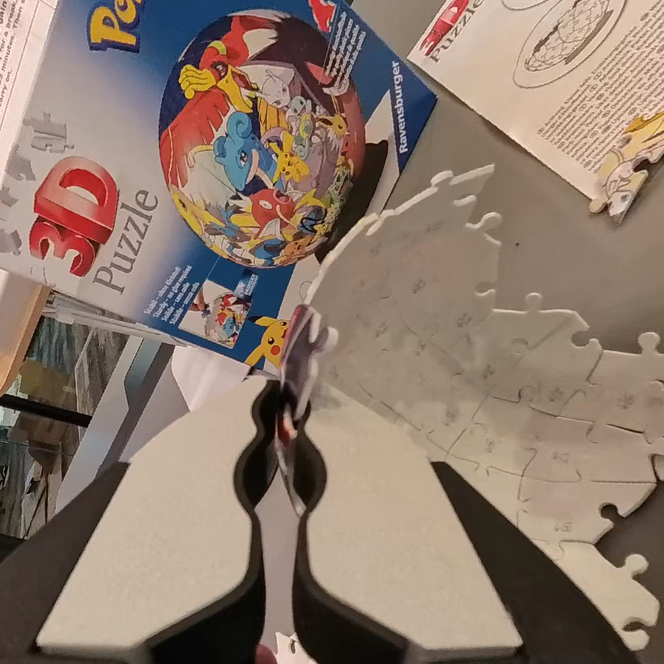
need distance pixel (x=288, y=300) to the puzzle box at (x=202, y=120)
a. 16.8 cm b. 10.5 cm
b. 10.5 cm
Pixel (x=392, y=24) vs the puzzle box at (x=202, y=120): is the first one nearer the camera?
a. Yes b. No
b. No
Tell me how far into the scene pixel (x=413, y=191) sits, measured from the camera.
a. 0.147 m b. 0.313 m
b. 0.313 m
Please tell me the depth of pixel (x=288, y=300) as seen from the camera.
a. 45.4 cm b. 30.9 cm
b. 30.9 cm
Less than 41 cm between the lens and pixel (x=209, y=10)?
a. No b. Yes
b. Yes
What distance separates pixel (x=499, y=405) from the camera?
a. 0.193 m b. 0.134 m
a. 0.193 m
